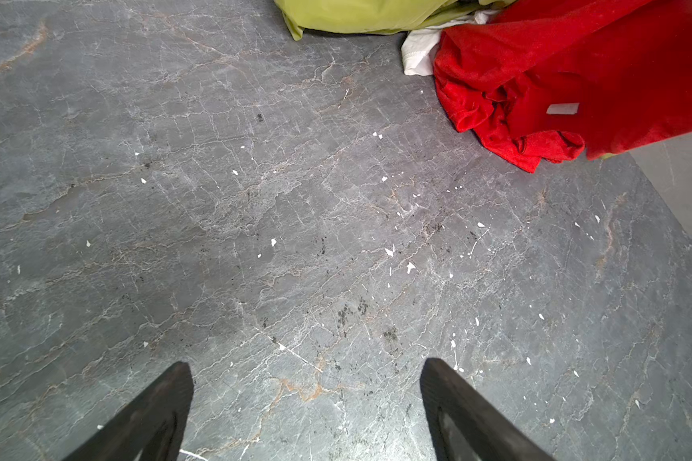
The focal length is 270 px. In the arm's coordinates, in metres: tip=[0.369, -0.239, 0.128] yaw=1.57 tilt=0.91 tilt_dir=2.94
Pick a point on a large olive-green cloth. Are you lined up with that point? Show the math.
Large olive-green cloth: at (384, 17)
Where the gripper would land, going straight down: (266, 369)
Error right in the picture ≈ 0.106 m
Error up in the picture ≈ 0.335 m
Picture right, in the arm's axes = (cos(yaw), sin(yaw)) = (cos(1.57), sin(1.57)) = (0.001, 1.000)
Picture up, in the arm's axes = (-sin(yaw), cos(yaw)) = (-1.000, 0.001)
Move = error right × picture right + error up × picture up = 0.106 × (0.001, 1.000) + 0.335 × (-1.000, 0.001) = (-0.335, 0.106) m
Goal = tip + move = (0.369, -0.239) + (-0.335, 0.106) = (0.034, -0.133) m
Length of the move = √((-0.335)² + 0.106²) = 0.351 m
Lined up (within 0.02 m)? 0.351 ≥ 0.02, so no
